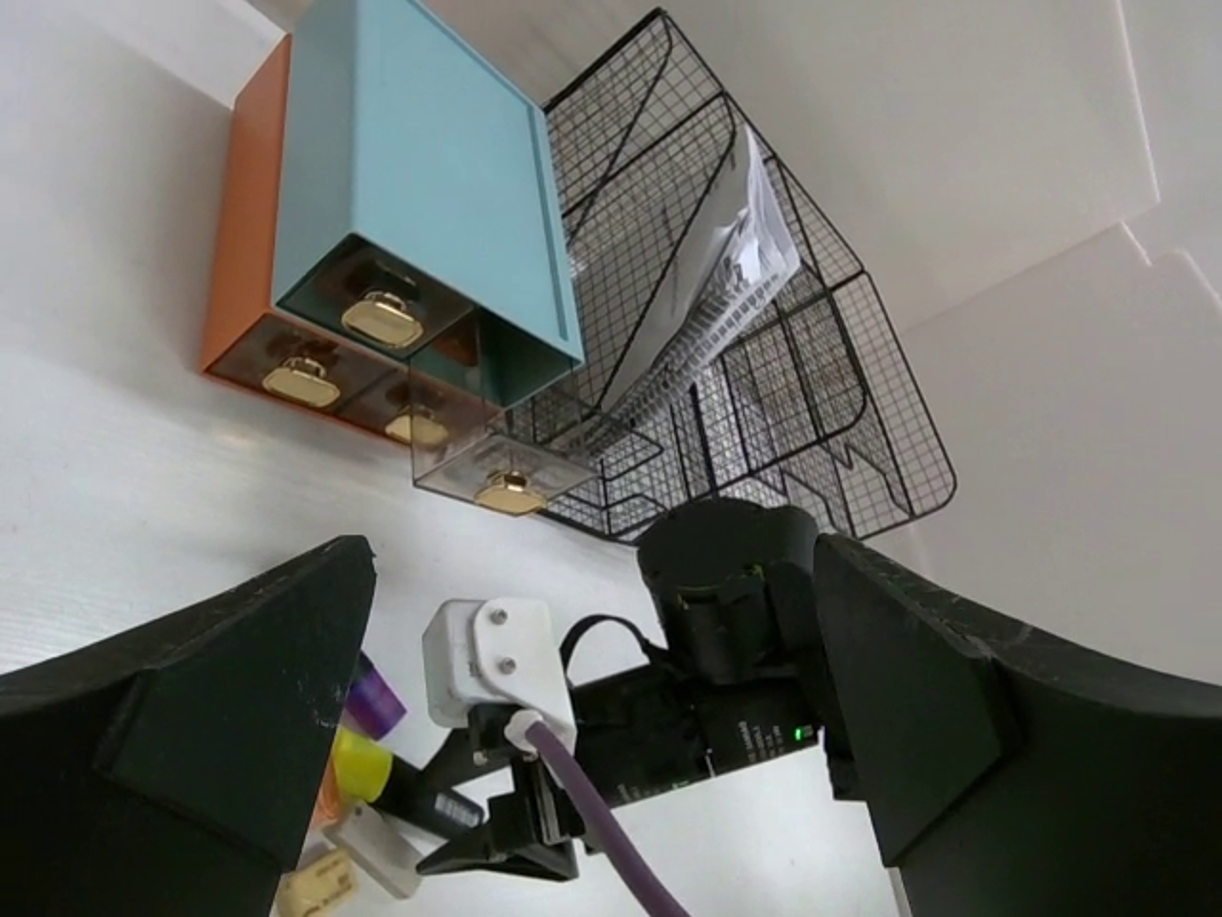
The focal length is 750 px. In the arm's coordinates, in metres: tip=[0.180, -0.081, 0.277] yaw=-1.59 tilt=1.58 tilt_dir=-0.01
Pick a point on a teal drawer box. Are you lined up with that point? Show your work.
Teal drawer box: at (430, 172)
Where the gripper would land if it went straight down: (58, 808)
Offset right in the image: about 0.002 m
Offset up in the image: about 0.300 m
Image right, in the arm's axes = (cos(yaw), sin(yaw)) = (cos(-1.59), sin(-1.59)) = (-0.019, -1.000)
Image up, in the arm's axes = (-sin(yaw), cos(yaw)) = (1.000, -0.019)
Move = offset right * image right + offset up * image up = 0.002 * (-0.019, -1.000) + 0.300 * (1.000, -0.019) = (0.300, -0.008) m
New position = tip + move = (0.180, -0.081) + (0.300, -0.008) = (0.480, -0.089) m
Length of the move = sqrt(0.300^2 + (-0.008)^2) = 0.300 m
Lined up (within 0.02 m)? 0.300 >= 0.02, so no
